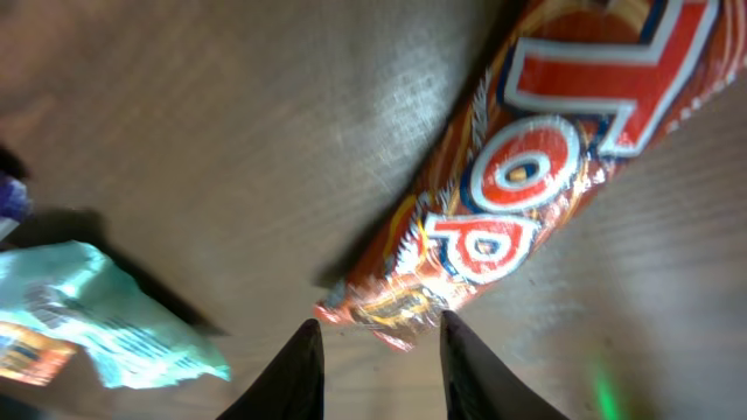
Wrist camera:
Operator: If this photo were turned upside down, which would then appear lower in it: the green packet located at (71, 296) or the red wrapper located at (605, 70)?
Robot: the red wrapper
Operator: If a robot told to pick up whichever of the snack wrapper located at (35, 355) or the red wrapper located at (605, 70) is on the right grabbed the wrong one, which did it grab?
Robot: the snack wrapper
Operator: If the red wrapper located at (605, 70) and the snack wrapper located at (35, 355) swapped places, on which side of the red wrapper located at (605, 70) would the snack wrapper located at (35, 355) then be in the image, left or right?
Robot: right
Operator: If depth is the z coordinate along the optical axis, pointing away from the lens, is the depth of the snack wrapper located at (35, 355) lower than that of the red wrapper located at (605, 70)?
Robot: no
